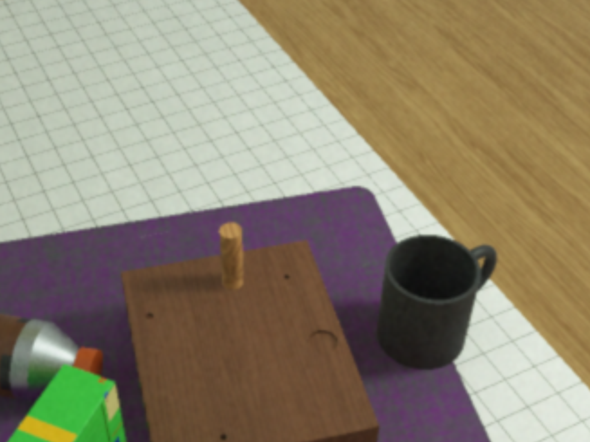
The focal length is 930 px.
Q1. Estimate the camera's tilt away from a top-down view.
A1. 46 deg

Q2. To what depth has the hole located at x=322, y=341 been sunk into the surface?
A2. 0.3 centimetres

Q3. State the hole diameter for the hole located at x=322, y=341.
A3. 2.2 centimetres

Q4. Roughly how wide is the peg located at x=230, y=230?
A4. 1.6 centimetres

